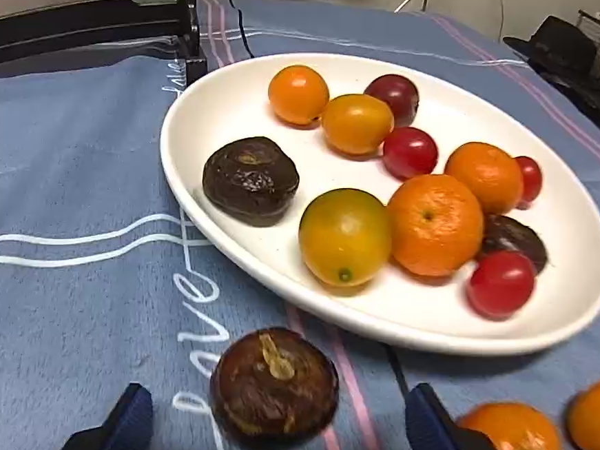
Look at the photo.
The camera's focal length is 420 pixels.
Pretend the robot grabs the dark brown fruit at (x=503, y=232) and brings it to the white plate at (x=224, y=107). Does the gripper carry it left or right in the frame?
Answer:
Left
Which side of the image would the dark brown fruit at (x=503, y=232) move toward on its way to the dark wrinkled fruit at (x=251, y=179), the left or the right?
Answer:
Left
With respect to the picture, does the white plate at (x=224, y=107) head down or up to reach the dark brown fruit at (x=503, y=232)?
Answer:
Down
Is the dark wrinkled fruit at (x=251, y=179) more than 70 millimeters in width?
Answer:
No
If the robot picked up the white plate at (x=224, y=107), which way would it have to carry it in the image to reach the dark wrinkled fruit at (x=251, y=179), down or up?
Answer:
Down
